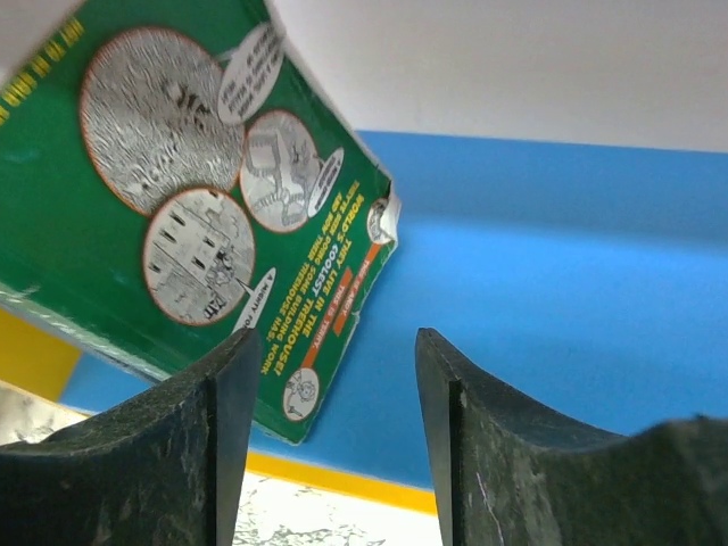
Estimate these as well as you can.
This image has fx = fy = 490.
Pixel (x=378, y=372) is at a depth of 9.1 inches.
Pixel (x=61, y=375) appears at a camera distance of 9.6 inches.
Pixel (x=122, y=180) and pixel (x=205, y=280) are 1.6 inches apart.
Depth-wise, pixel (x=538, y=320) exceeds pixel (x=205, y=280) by 3.0 inches.
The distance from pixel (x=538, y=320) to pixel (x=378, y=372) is 3.2 inches.
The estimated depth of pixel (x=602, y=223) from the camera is 10.1 inches.
